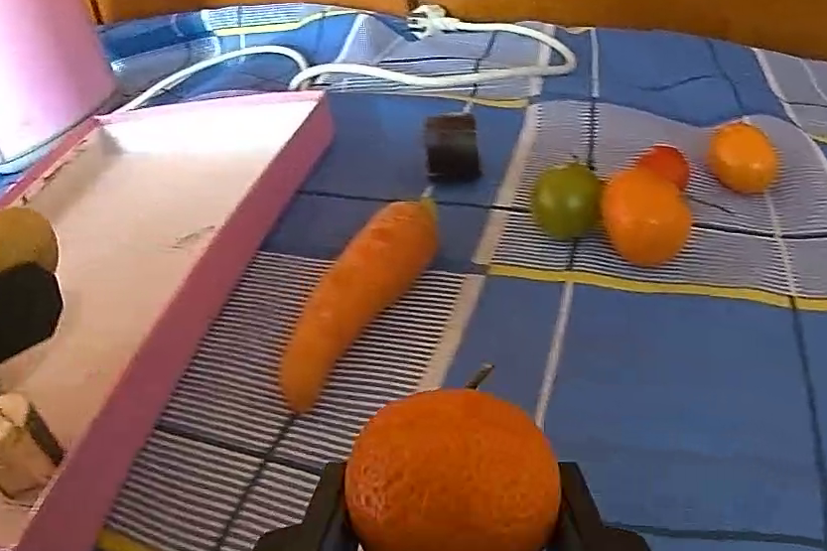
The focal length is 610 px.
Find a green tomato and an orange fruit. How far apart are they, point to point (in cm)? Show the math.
Green tomato: pixel (564, 202), depth ~ 24.7 cm
Orange fruit: pixel (454, 483), depth ~ 9.3 cm
Offset across the image ~ 8.7 cm
Depth offset = 24.7 - 9.3 = 15.4 cm
Distance = sqrt(offset across the image**2 + depth offset**2) = sqrt(8.7**2 + 15.4**2) = 17.7 cm
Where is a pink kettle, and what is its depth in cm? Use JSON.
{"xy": [7, 13], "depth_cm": 34.3}
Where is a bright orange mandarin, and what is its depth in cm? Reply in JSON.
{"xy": [741, 157], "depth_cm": 26.4}
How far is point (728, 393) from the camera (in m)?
0.187
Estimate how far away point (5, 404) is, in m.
0.174
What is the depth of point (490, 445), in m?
0.096
